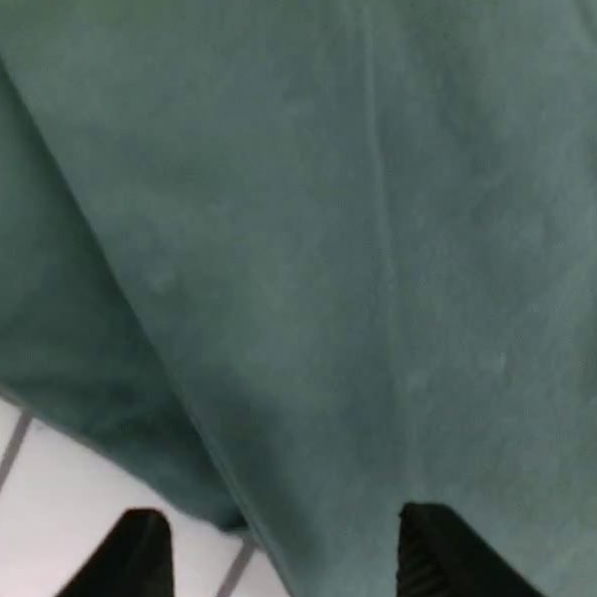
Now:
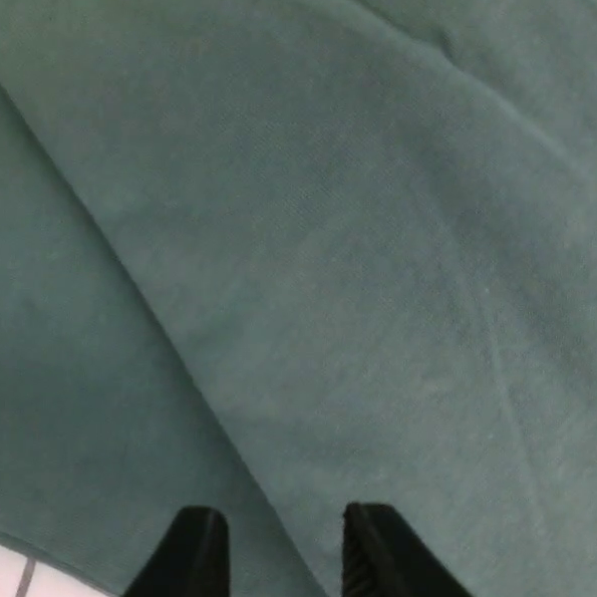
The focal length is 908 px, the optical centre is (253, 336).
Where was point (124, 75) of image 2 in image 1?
out of view
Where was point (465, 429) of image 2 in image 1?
[322, 165]
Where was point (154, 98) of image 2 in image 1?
out of view
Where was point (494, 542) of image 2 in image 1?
[338, 296]
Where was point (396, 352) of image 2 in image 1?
[254, 65]
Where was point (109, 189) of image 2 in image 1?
out of view
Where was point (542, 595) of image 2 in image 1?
[382, 357]
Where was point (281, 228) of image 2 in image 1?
out of view
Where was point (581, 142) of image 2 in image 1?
out of view
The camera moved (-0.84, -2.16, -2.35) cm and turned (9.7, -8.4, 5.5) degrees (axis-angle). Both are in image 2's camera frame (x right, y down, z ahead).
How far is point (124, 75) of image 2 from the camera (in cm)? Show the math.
Same point in image 1: out of view, so can't triangulate
Depth by eye ~ 18.3 cm
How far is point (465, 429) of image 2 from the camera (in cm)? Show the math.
Same point in image 1: (322, 165)
Lens distortion: small
With the camera's turn undone = (322, 165) rotated by (-9.7, 8.4, -5.5) degrees = (446, 307)
Shift in y = 307 - 429 = -122 px
Pixels from centre = 307 - 336 = -29 px
Depth = (focal length * move down - pixels from centre * move ahead) / shift = (908 * (-2.16) - (-29) * (-2.35)) / (-122) = (-1961.28 - 68.15) / (-122) = -2029.43 / (-122) = 16.6 cm
